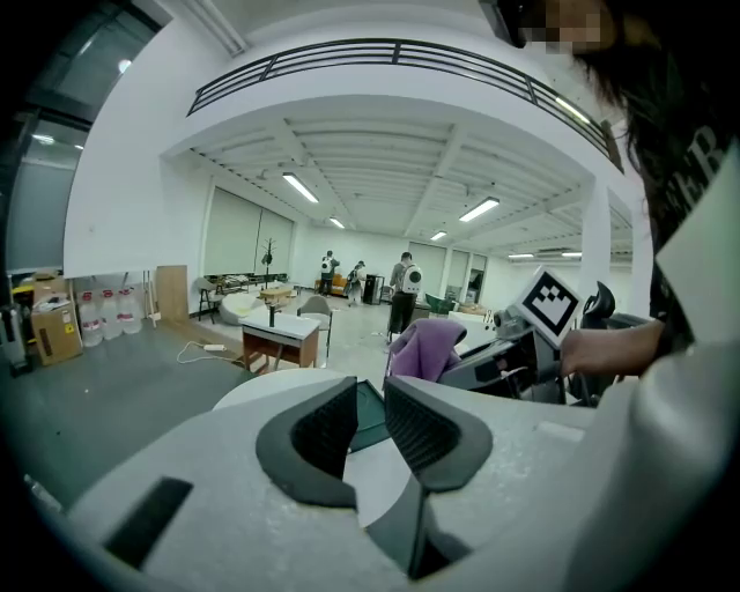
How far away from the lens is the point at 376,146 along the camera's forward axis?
6.181 feet

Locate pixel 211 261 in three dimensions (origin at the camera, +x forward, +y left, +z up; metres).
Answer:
(2.865, 3.316, 0.612)

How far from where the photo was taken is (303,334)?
1267 mm

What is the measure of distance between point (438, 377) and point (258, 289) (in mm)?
4845

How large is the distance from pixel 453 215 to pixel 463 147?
7.674 ft

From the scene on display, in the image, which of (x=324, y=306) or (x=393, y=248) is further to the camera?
(x=393, y=248)

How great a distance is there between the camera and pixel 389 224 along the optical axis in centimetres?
510.1

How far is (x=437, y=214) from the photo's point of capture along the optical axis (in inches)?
152.74

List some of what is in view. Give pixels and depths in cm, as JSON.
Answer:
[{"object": "box", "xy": [368, 417], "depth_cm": 33.0}]

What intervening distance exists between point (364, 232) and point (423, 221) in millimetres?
1830

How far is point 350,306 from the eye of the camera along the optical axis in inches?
206.77

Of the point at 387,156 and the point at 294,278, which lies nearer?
the point at 387,156

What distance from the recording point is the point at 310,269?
217.15 inches

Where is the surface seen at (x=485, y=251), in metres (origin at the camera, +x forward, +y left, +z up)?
(4.641, -3.456, 1.200)

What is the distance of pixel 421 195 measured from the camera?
3129mm

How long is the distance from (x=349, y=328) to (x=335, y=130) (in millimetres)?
3346

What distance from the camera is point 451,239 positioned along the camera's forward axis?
4.833m

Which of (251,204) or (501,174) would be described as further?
(251,204)
